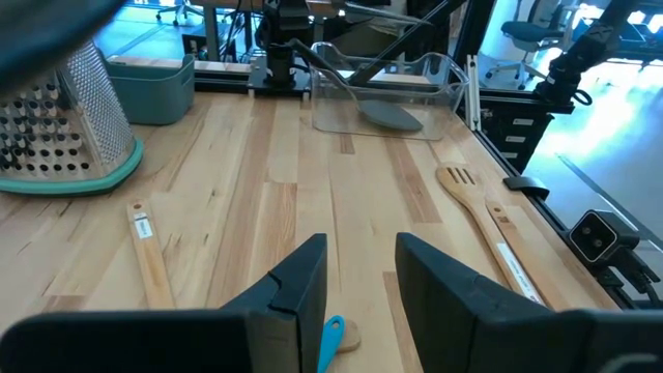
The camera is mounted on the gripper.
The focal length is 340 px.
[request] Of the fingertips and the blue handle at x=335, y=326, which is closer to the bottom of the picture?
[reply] The blue handle at x=335, y=326.
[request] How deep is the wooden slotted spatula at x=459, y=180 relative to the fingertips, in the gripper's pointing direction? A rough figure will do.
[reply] About 35cm.
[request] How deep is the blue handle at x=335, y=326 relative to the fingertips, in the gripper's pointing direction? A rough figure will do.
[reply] About 11cm.
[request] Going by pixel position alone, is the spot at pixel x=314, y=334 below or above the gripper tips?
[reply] Below.
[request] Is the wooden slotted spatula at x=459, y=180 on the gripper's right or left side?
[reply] Right!
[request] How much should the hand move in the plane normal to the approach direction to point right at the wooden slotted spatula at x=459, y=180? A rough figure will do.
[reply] Right 16cm, then down 9cm.
